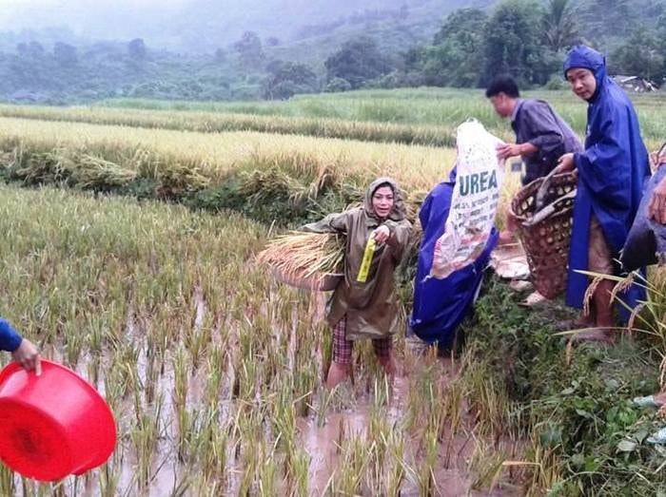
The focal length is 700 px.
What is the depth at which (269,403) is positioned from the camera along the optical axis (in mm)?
3248

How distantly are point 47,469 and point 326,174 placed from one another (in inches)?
203

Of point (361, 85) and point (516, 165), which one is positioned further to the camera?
point (361, 85)

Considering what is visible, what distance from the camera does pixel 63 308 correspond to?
4.52 m

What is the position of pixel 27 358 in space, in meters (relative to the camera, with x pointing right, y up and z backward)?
(-0.97, -0.35, -2.21)

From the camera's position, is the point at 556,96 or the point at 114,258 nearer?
the point at 114,258

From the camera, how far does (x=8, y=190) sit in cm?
855

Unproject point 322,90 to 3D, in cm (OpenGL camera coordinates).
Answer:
(-72, 1046, -4622)

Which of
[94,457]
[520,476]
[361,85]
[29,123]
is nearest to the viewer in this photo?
[94,457]

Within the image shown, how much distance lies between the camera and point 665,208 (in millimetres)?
2639

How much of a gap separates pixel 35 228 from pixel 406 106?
13.0m

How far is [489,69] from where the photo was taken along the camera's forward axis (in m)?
28.9

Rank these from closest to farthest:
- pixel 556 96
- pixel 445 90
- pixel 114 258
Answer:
1. pixel 114 258
2. pixel 556 96
3. pixel 445 90

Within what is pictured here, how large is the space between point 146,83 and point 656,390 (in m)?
67.1

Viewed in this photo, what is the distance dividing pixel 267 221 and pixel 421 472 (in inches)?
201

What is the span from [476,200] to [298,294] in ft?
6.44

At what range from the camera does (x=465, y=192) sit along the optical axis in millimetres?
3443

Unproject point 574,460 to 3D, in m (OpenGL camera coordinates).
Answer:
(0.91, -0.80, -2.63)

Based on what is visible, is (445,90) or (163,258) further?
(445,90)

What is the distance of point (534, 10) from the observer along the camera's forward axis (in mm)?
30188

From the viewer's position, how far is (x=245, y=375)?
3557 mm

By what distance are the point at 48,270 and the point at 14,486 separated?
299 cm

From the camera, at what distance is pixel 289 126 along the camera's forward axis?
1438 centimetres
